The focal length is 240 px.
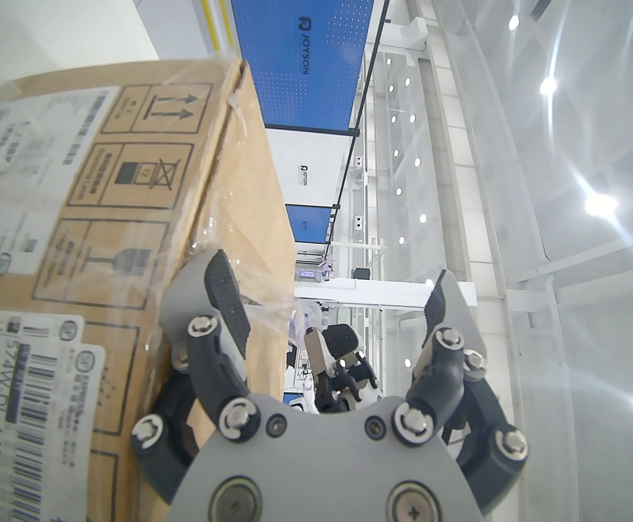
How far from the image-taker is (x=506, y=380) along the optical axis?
5.831 metres

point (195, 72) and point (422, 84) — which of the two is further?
point (422, 84)

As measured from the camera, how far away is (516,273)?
6.193m

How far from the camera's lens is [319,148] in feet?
8.450

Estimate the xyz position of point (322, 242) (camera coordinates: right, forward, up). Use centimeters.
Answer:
(-0.4, 490.2, 37.9)

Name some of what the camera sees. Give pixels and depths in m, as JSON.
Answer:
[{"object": "box", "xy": [148, 197], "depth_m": 0.083}]

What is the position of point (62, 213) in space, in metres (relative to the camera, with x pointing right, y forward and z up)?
(-0.101, 0.085, 0.018)

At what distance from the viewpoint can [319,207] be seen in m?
3.698

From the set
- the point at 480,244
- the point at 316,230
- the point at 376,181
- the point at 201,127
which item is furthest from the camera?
the point at 376,181

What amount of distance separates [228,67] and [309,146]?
271.5 centimetres

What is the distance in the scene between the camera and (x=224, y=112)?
10.0 centimetres

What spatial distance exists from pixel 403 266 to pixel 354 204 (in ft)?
9.707

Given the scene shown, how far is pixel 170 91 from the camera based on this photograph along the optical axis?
0.098 metres

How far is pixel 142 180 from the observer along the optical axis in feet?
0.279

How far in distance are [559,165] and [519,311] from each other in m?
3.617

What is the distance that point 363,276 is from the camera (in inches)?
312.37

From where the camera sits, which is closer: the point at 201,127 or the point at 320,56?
the point at 201,127

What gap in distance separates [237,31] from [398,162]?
8343 mm
